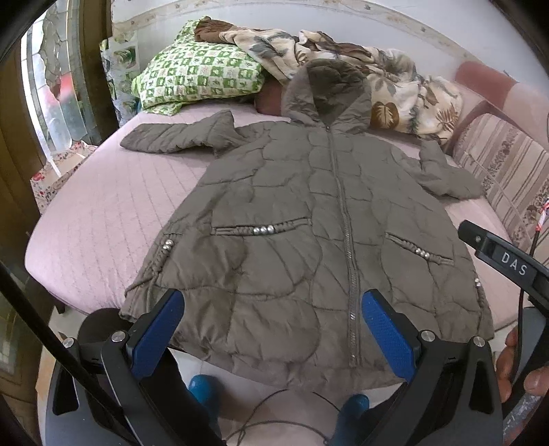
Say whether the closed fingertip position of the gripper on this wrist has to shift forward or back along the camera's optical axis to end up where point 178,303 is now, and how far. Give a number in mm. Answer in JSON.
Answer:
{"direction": "back", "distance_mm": 29}

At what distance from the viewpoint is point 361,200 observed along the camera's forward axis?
13.69 inches

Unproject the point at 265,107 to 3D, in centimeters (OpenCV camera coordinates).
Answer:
(-2.9, -45.3, 69.4)

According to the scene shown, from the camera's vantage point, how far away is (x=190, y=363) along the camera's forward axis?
0.567 metres

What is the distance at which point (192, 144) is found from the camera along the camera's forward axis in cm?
41.8

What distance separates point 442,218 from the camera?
0.318m

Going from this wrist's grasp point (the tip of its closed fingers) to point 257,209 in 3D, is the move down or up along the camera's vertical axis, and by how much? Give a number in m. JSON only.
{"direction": "up", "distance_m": 0.063}

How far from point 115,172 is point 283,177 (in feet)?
1.410

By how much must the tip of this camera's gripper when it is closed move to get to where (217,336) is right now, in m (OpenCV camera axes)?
(-0.057, 0.075, 0.062)

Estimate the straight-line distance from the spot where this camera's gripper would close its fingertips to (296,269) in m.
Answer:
0.119

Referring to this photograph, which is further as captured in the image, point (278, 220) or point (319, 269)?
point (278, 220)

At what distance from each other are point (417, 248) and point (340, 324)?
0.183 metres

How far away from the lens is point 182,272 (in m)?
0.224

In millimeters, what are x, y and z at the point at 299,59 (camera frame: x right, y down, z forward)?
(93, -597, 558)

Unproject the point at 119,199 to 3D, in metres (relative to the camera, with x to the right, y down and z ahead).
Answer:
(-0.320, -0.062, 0.350)

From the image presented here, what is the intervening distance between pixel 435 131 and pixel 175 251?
92.5cm

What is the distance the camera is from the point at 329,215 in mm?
305

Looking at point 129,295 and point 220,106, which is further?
point 220,106

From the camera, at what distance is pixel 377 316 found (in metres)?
0.089

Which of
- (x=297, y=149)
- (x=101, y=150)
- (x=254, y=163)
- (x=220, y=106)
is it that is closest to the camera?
(x=254, y=163)

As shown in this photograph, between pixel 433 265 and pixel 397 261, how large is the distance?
0.247 feet

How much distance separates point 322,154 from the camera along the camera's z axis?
456 millimetres

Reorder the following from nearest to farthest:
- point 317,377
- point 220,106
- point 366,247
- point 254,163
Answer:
point 317,377
point 366,247
point 254,163
point 220,106

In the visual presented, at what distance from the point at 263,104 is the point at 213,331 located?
75.6 cm

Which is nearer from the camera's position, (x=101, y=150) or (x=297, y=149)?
(x=297, y=149)

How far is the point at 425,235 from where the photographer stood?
0.293m

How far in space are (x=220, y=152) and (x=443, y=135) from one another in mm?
842
